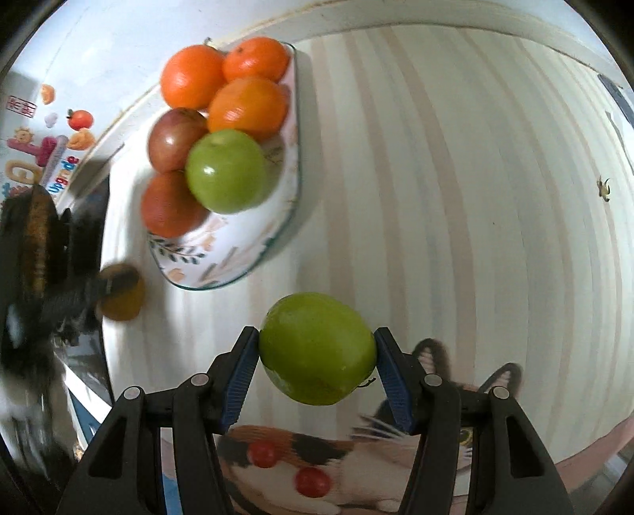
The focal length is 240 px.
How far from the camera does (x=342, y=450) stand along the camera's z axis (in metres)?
0.152

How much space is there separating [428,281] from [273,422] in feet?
0.528

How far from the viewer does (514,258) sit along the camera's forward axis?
12.7 centimetres

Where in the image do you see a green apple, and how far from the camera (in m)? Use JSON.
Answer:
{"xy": [226, 171], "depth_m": 0.132}

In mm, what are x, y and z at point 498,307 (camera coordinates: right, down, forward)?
(123, 24, 129)

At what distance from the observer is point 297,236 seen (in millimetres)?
177

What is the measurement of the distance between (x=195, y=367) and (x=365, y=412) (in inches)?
6.13

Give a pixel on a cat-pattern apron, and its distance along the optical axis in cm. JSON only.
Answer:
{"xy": [337, 464], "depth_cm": 15.2}

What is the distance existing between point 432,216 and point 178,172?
19.2 cm

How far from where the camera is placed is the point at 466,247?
13.9cm

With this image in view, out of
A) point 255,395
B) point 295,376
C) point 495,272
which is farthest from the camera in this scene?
point 255,395

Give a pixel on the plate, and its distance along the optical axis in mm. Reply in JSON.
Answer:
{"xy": [238, 254], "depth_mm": 175}

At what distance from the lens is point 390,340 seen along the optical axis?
0.098 metres

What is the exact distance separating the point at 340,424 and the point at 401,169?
0.190 m

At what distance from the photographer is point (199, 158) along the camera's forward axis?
0.129 meters

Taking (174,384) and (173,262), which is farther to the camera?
(174,384)

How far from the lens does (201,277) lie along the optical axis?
0.571ft

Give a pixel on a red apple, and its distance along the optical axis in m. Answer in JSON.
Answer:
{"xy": [174, 137], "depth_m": 0.152}

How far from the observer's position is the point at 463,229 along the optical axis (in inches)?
5.55

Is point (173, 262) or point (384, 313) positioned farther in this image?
point (173, 262)

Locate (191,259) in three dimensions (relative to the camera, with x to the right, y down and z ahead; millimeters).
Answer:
(-104, -10, 190)
